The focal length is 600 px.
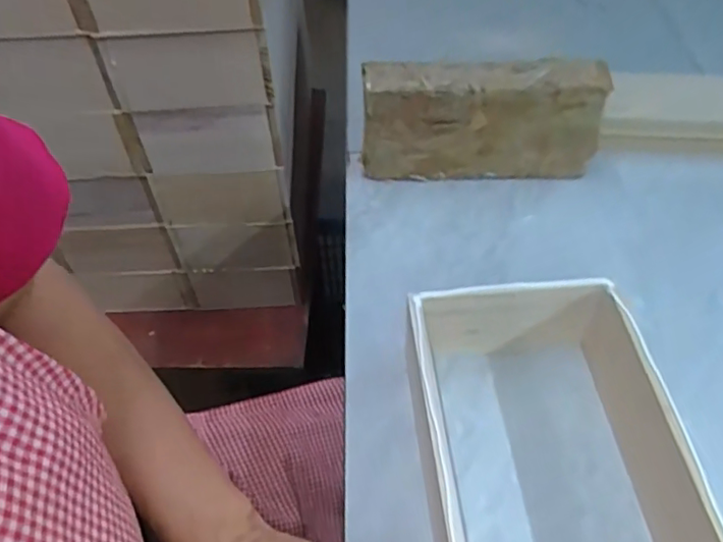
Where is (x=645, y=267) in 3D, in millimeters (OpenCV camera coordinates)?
(231, -3, 490)

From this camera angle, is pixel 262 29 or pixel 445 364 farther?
pixel 262 29

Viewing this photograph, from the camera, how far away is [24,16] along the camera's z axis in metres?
0.47

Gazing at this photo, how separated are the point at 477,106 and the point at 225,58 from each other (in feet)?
0.72

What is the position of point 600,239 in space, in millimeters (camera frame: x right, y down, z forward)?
(202, -26, 509)

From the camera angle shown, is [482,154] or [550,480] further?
[482,154]

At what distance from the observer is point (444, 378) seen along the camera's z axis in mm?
457

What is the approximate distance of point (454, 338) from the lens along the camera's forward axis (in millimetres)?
440

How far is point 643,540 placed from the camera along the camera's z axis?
0.37 m

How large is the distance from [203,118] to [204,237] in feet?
0.56

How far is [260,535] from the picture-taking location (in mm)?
365

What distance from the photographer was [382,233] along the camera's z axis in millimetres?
546

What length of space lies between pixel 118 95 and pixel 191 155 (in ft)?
0.28

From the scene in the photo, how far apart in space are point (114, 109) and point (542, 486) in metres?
0.48

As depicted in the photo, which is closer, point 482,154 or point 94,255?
point 482,154

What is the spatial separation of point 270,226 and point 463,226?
0.24 m

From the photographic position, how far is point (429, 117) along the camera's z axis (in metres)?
0.52

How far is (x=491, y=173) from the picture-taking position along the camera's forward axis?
0.58 m

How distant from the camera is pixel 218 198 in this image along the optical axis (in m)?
0.65

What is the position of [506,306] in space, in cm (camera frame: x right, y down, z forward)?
(10.1, 2.4, 41.9)

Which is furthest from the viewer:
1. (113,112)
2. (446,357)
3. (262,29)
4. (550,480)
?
(113,112)

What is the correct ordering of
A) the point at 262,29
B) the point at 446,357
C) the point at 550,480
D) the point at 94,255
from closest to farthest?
the point at 550,480, the point at 446,357, the point at 262,29, the point at 94,255

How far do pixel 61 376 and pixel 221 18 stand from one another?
0.38 metres
